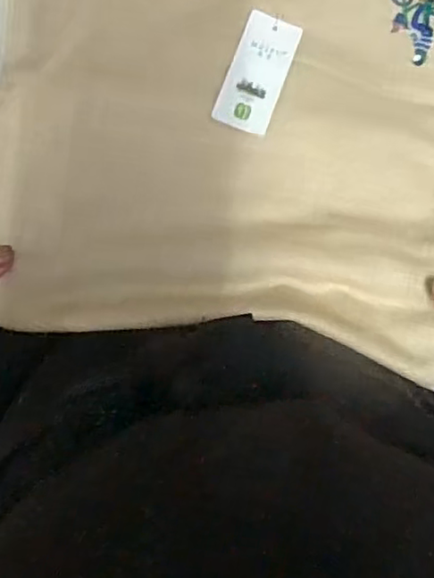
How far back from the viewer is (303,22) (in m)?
0.370

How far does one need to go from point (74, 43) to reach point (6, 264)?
0.134m

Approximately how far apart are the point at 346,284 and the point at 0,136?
0.221 metres

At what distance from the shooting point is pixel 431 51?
37.3 cm

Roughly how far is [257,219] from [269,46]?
0.351 ft

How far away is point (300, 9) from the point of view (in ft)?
1.216

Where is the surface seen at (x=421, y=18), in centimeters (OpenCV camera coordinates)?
(12.9, -17.1, 37.0)

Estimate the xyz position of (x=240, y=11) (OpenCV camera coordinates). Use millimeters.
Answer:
(15, -170, 367)

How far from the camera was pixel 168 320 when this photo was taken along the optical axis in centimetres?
36.5

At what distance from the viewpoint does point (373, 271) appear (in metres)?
0.359

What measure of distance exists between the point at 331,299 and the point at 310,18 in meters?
0.175

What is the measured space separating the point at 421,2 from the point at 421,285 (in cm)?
17.9

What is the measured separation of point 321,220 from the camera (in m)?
0.364

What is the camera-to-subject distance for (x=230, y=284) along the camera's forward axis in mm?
361

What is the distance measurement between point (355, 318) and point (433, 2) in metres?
0.206

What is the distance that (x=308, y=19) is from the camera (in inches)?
14.59

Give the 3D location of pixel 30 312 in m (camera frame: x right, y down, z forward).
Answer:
(-0.109, 0.013, 0.374)

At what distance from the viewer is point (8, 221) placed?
374 millimetres
